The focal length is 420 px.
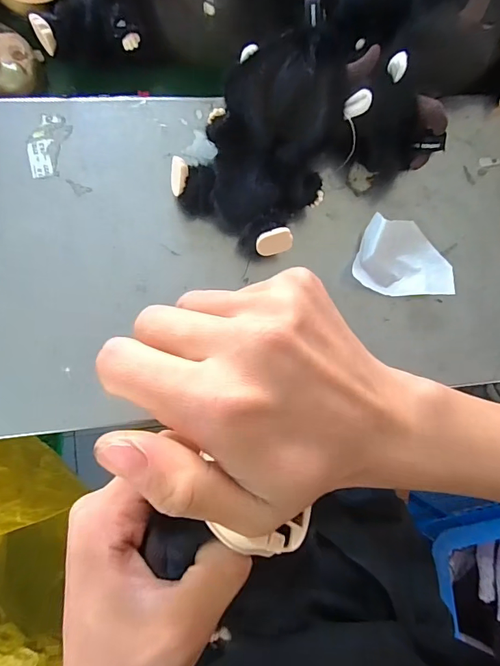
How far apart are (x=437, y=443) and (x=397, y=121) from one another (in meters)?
0.232

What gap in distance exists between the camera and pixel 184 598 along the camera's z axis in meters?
0.166

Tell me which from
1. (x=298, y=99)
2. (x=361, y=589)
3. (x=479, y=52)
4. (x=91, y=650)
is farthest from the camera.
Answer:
(x=361, y=589)

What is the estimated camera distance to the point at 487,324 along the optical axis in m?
0.349

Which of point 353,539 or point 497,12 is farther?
point 353,539

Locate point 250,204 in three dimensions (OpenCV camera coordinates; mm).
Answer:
(0, -91, 298)

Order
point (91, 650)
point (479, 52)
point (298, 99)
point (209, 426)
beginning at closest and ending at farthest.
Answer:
point (209, 426) < point (91, 650) < point (298, 99) < point (479, 52)

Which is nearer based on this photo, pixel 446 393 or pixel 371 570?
pixel 446 393

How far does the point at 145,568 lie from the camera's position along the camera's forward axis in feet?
0.580

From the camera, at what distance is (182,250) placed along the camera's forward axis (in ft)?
1.032

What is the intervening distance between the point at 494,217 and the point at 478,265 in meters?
0.043

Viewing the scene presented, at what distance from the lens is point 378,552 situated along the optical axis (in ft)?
1.272

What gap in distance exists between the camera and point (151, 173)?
0.312 m

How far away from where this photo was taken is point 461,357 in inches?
13.44

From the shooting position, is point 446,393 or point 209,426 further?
point 446,393

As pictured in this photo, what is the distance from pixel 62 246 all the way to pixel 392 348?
257mm

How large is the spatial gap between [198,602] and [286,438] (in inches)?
3.19

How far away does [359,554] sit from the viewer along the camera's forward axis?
0.383m

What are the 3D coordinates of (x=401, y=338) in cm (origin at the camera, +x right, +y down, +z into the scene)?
(11.8, 0.4, 33.2)

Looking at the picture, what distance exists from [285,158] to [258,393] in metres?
0.220

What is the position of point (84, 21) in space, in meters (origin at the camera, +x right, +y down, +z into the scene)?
(-0.117, -0.221, 0.300)

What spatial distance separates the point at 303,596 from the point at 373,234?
30.0 centimetres

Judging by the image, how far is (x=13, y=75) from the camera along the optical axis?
318mm
